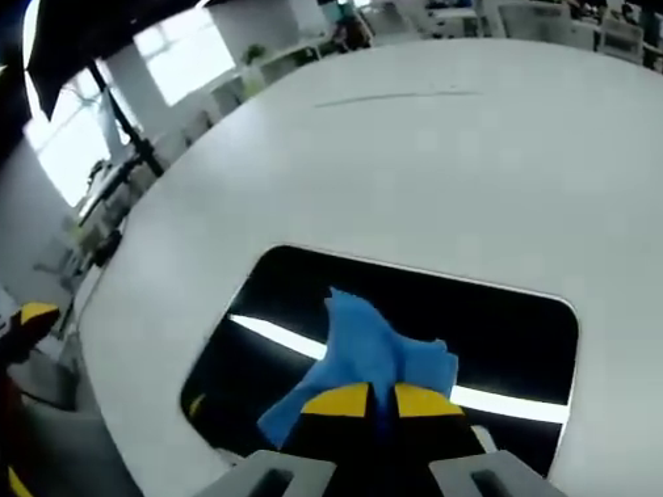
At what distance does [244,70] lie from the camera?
128.57 inches

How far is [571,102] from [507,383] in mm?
386

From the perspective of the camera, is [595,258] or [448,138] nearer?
[595,258]

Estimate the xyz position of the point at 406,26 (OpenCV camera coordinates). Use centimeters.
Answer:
(46.1, -159.8, 145.5)

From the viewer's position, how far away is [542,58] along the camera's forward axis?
0.377 m

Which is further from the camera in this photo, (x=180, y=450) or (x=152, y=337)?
(x=152, y=337)

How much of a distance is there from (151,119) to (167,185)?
14.341ft

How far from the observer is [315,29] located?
3540 mm

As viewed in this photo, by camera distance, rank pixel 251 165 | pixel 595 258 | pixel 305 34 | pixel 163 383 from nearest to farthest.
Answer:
pixel 595 258 < pixel 163 383 < pixel 251 165 < pixel 305 34

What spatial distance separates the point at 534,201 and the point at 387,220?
0.381ft

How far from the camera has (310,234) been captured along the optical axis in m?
0.230

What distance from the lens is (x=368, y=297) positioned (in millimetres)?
164

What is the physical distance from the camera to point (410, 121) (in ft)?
0.995

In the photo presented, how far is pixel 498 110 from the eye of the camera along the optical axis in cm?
26.3

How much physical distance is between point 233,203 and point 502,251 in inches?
11.55

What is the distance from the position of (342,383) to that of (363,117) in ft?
1.147

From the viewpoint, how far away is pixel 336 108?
423 millimetres

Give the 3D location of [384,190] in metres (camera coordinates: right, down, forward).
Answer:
(0.044, -0.050, 0.231)

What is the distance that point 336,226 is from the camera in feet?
0.733

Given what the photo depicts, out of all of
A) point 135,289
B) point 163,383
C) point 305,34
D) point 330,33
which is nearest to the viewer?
point 163,383

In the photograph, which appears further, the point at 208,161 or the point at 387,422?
the point at 208,161

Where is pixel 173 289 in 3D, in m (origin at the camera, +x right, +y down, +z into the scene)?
(-0.173, 0.041, 0.265)

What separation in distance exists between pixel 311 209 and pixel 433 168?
116 mm
